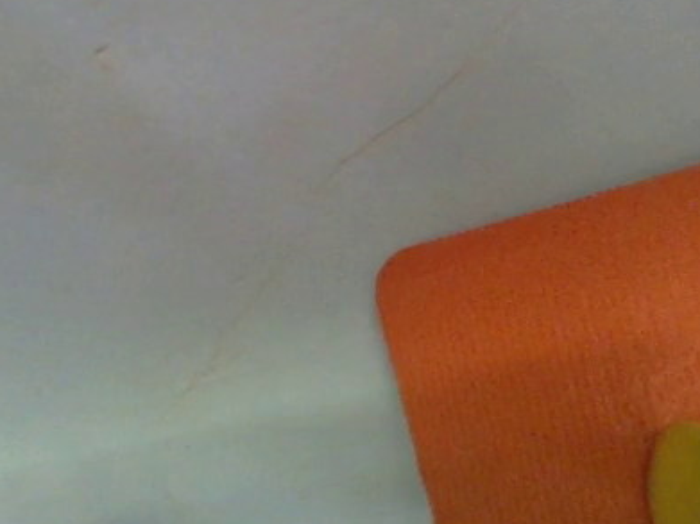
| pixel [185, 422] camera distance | 12 cm |
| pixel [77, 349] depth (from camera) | 13 cm |
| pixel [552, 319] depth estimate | 11 cm |
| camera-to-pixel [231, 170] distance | 11 cm |
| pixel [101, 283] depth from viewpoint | 12 cm |
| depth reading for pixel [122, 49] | 11 cm |
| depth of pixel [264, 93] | 11 cm |
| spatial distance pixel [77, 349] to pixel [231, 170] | 4 cm |
